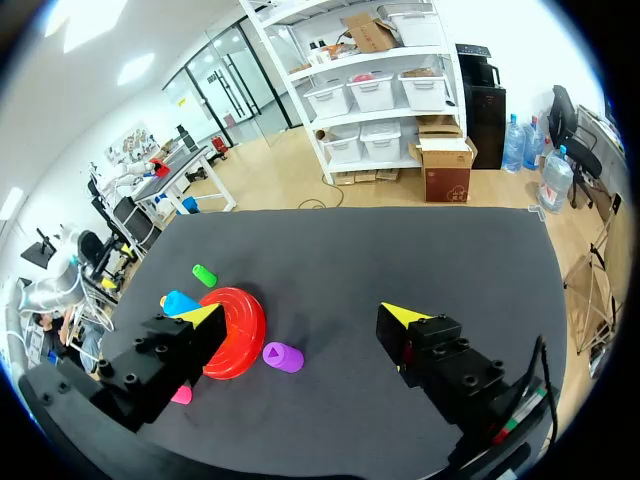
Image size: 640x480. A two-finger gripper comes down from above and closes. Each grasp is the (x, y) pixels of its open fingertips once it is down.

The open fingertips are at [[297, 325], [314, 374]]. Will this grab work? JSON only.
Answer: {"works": false, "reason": "slips"}

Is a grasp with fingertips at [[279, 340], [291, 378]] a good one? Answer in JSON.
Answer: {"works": true}

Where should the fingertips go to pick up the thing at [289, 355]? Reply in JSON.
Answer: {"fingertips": [[279, 376], [293, 340]]}

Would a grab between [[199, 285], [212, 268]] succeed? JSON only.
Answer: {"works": true}

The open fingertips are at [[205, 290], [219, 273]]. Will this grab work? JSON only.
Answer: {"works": false, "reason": "misses"}

